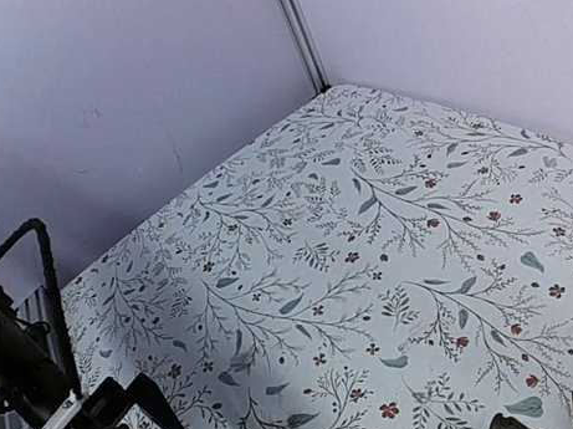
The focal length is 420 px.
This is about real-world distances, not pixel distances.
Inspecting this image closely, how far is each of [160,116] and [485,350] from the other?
0.674 meters

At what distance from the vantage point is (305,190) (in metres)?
0.628

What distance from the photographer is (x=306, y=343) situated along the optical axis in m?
0.427

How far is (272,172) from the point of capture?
27.67 inches

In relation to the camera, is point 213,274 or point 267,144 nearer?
point 213,274

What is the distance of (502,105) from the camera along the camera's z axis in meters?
0.567

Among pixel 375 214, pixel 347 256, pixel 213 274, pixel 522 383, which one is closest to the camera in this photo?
pixel 522 383

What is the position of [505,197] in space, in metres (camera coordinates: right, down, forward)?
(0.263, -0.023, 0.465)

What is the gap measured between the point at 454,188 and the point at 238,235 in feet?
1.004

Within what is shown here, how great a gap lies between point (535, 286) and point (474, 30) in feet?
1.214

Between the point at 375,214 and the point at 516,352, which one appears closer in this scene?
the point at 516,352

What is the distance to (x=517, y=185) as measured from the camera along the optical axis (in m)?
0.471

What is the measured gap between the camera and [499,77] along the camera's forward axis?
0.543m

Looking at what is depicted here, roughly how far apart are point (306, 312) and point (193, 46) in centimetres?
55.6

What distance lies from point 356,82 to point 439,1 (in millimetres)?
312

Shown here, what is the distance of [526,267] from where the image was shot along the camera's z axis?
0.384 m

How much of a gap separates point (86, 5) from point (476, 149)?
0.671 m

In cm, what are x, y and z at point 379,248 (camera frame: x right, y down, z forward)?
(10.9, 3.9, 48.7)

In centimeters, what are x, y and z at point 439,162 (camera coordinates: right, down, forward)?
(21.2, -7.4, 56.1)

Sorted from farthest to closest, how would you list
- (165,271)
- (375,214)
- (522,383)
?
1. (165,271)
2. (375,214)
3. (522,383)

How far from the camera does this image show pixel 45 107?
0.644 meters

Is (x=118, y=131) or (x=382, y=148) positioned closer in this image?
(x=382, y=148)

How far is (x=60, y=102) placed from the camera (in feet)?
2.155
